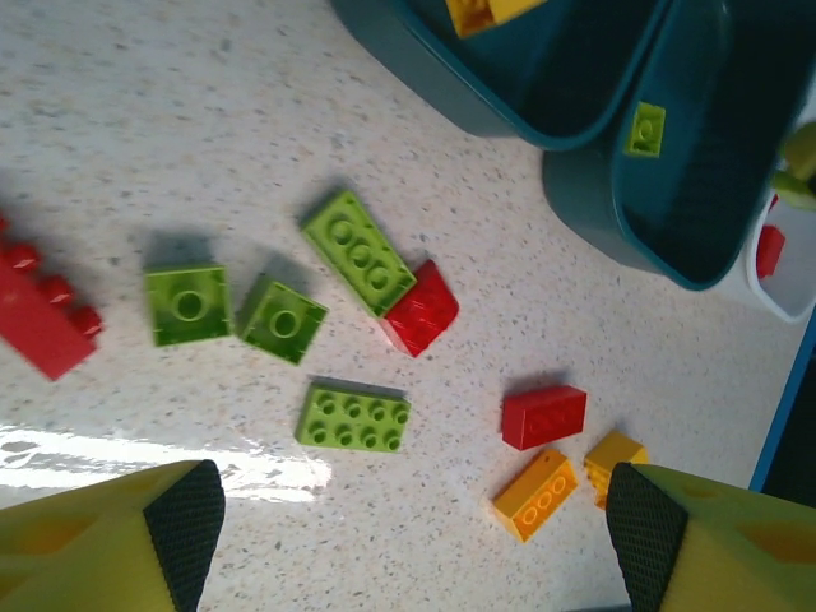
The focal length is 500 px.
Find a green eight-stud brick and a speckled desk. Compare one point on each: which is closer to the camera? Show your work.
Green eight-stud brick: at (353, 418), depth ≈ 27.4 cm
Speckled desk: at (191, 101), depth ≈ 21.2 cm
Compare the depths: 21.2 < 27.4
Closer to the camera: speckled desk
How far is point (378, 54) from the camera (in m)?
0.237
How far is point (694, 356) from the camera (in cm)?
47.7
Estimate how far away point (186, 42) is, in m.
0.207
